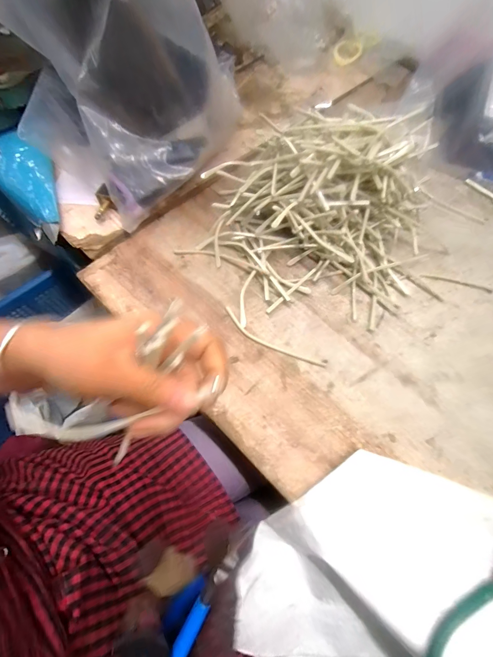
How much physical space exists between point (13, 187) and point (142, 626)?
1.883ft

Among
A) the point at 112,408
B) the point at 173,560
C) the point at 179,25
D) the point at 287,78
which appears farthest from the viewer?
the point at 287,78

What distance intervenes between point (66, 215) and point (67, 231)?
1.54 inches

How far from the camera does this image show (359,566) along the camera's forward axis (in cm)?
27.4

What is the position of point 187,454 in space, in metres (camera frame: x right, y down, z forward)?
(-0.079, 0.170, 0.411)

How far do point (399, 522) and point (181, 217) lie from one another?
1.485 ft

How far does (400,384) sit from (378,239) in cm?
18.7

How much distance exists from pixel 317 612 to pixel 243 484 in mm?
159

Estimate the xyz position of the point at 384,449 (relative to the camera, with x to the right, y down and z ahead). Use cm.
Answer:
(14.2, 12.5, 31.6)

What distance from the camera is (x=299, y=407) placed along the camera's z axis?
33.3 cm

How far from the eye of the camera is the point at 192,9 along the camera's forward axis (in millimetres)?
313

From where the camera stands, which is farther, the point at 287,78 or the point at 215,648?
the point at 287,78

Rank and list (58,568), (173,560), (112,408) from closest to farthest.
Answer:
(112,408), (173,560), (58,568)

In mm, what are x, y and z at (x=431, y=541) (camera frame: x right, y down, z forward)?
(167, 192, 277)

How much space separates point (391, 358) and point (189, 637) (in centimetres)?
31.2

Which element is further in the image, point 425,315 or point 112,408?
point 425,315

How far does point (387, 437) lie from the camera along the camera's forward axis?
0.322 m

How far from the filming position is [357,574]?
0.890 feet

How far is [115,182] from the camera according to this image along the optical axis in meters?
0.398

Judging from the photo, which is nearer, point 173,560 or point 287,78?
point 173,560

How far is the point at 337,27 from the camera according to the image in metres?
0.673

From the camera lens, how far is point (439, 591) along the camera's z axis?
0.263m

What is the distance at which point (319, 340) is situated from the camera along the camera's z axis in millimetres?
369
